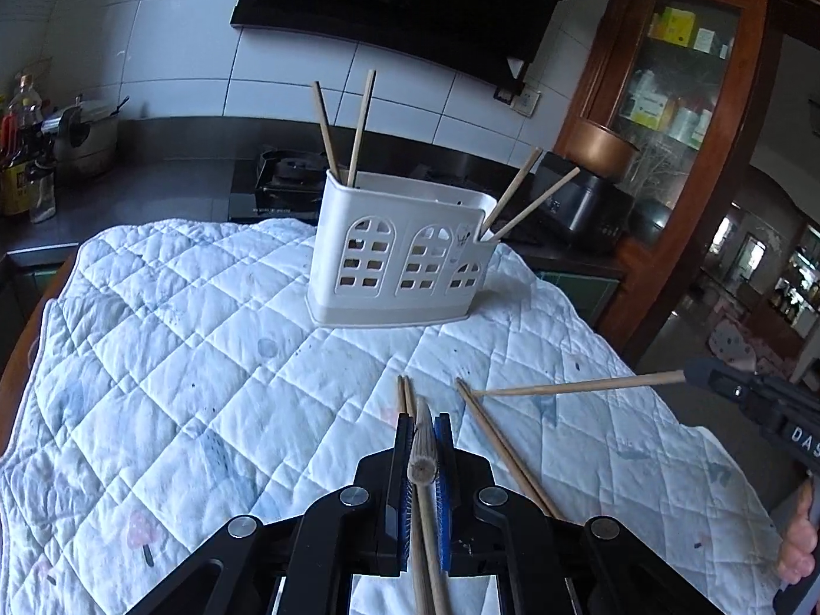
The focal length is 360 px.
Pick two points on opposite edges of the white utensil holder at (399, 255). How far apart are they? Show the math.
Real size ≈ 15.6 cm
Edges: (393, 325), (416, 180)
Apparent size = √((416 - 393)² + (325 - 180)²) = 147 px
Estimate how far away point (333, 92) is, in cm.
83.8
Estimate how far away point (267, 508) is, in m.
0.20
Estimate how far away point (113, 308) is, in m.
0.27
